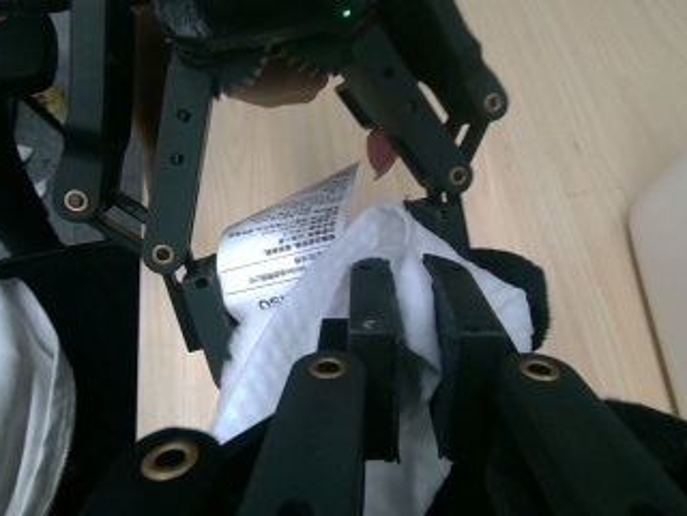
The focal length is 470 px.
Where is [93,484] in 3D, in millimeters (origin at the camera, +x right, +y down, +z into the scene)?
(-188, 170, 353)

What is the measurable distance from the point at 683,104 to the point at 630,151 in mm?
86

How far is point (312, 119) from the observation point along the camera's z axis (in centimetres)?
38.1

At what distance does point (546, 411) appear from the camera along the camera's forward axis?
6.0 cm

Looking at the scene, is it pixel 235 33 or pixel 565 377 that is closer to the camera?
pixel 565 377

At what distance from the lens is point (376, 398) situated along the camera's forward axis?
0.251ft

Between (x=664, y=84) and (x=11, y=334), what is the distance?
58.0 centimetres

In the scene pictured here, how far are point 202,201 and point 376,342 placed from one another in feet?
0.968

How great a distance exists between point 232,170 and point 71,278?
19.3cm

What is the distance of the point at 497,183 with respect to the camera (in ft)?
1.187

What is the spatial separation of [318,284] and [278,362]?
0.84 inches

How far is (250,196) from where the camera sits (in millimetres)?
348

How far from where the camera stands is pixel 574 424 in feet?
0.188

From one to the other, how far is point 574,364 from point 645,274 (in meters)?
0.083

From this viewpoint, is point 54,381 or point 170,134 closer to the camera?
point 170,134

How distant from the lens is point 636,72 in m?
0.422

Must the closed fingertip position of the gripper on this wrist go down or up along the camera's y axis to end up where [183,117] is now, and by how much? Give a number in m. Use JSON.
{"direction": "up", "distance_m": 0.044}

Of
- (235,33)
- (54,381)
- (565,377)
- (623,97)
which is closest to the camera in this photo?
(565,377)

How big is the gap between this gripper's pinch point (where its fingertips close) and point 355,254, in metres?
0.015

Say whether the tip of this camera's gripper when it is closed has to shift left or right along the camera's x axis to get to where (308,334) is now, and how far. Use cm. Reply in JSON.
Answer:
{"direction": "left", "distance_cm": 2.1}

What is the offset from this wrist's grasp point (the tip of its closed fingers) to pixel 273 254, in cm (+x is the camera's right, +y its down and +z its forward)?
(-3.2, -1.0, 2.0)

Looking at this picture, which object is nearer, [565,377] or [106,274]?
[565,377]

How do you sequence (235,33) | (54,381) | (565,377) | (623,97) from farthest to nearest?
1. (623,97)
2. (54,381)
3. (235,33)
4. (565,377)

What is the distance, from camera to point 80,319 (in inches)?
15.69

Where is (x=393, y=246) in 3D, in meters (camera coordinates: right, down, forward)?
(0.013, -0.003, 0.116)

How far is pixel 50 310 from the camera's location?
1.302 ft

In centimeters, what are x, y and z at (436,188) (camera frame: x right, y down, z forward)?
(2.7, -2.0, 13.4)
